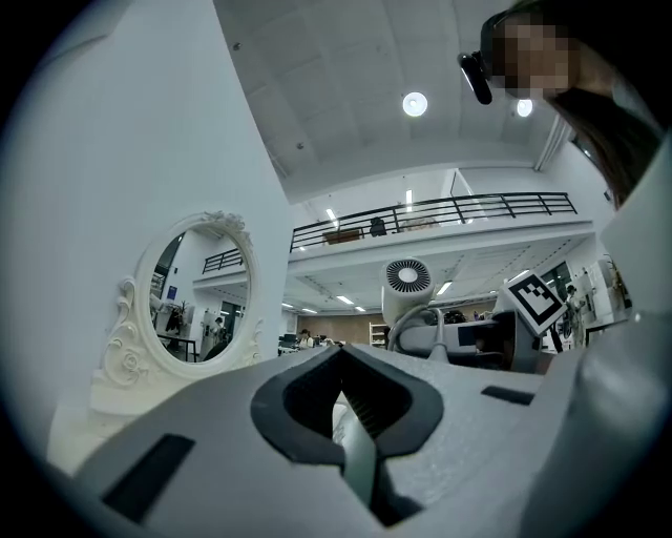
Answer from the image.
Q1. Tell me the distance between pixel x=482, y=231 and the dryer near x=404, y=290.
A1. 3.40 metres.

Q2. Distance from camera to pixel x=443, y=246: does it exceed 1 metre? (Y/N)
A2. Y.

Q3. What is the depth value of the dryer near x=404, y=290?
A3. 0.18 metres.

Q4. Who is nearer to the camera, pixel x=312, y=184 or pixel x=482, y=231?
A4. Pixel x=482, y=231.

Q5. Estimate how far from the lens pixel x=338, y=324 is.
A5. 6.66 metres.

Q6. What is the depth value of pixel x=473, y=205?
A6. 2.75 metres.

